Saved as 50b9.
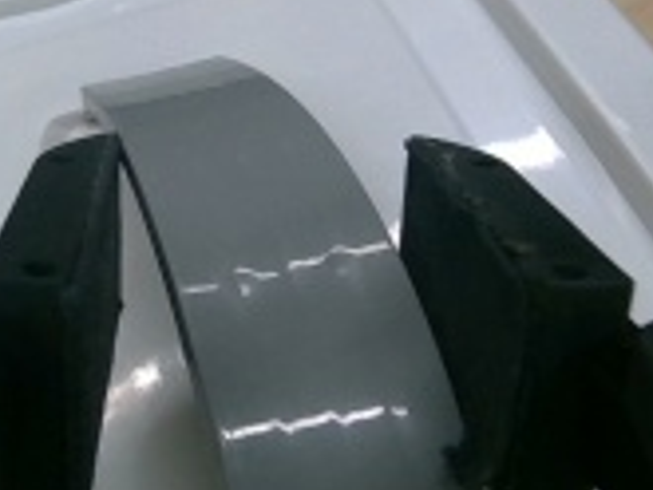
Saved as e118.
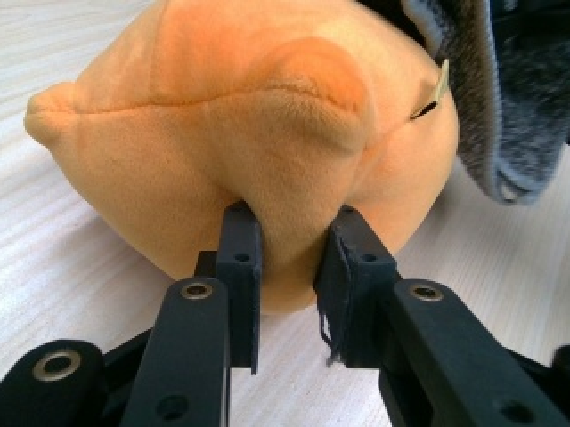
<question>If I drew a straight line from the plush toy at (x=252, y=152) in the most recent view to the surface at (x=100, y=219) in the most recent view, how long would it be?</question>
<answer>10.0 cm</answer>
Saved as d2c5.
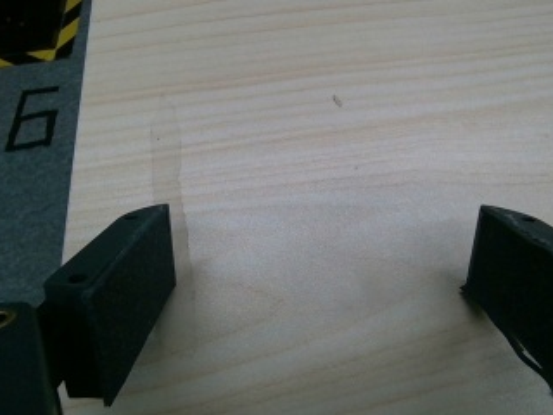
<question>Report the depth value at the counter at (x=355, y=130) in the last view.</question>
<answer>12.8 cm</answer>
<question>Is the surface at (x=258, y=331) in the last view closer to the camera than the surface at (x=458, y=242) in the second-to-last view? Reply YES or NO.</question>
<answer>YES</answer>
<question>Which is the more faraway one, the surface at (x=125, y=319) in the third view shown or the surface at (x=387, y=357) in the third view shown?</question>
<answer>the surface at (x=387, y=357) in the third view shown</answer>
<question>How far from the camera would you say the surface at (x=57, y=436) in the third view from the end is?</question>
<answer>7.8 cm</answer>
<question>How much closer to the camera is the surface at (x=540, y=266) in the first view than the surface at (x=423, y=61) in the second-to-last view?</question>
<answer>4.4 cm</answer>
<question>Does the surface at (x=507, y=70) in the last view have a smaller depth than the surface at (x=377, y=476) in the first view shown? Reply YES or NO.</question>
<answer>NO</answer>
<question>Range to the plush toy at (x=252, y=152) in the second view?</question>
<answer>8.7 cm</answer>
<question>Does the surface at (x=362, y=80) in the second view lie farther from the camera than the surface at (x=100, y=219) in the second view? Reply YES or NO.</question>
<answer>NO</answer>
